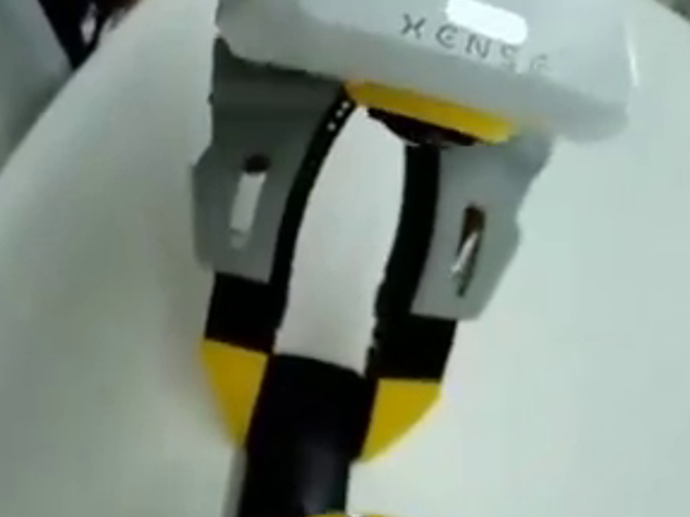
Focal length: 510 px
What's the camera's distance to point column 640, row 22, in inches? Maybe 18.3 in.
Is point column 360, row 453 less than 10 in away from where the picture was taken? yep
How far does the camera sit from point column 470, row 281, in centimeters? It's 14.3 cm away.
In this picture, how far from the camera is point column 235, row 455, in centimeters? I'd say 17.6 cm.
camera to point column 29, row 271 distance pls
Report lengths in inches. Roughly 7.4 in from the viewpoint.
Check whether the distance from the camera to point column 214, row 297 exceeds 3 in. yep
